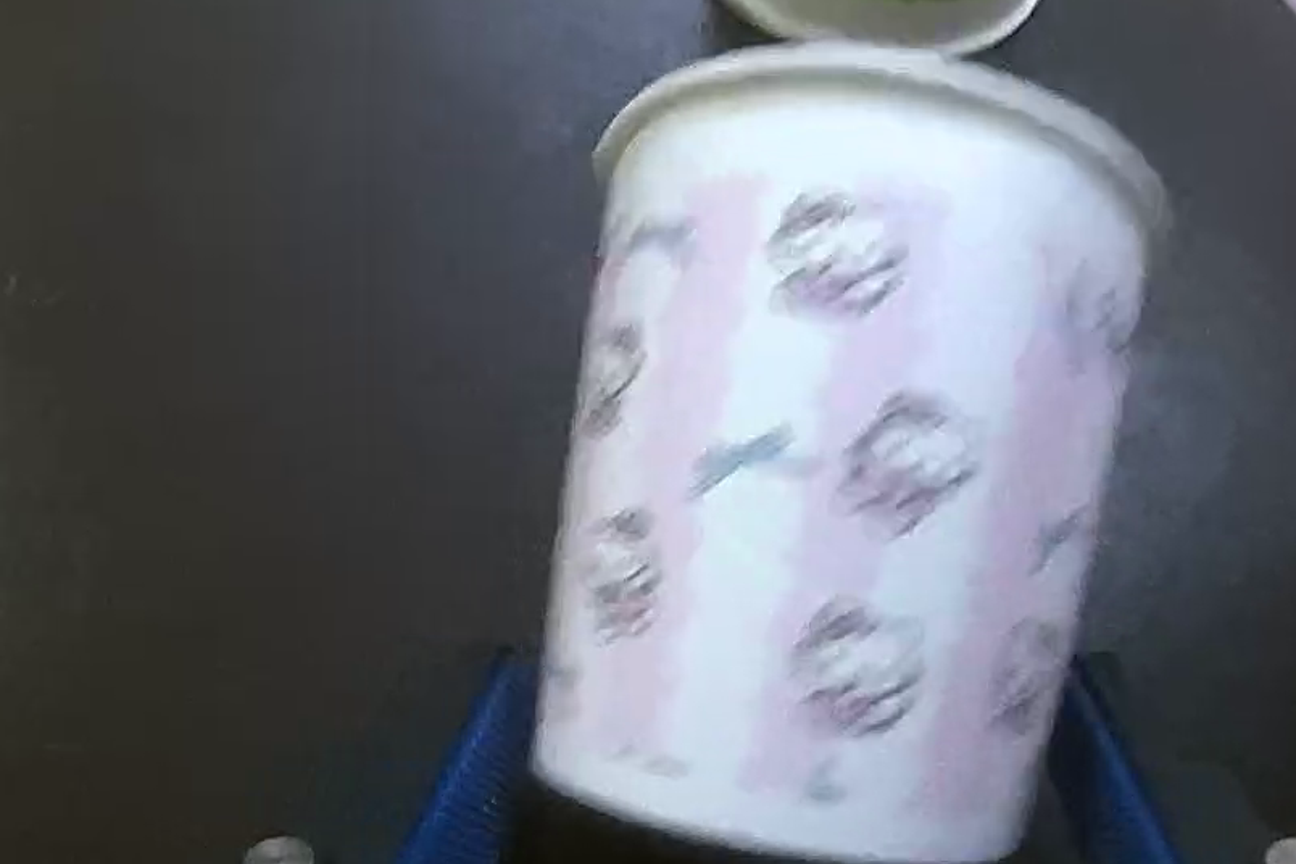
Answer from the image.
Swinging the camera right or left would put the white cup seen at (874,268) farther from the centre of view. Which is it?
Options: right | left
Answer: left
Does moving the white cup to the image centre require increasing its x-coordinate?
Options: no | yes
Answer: no
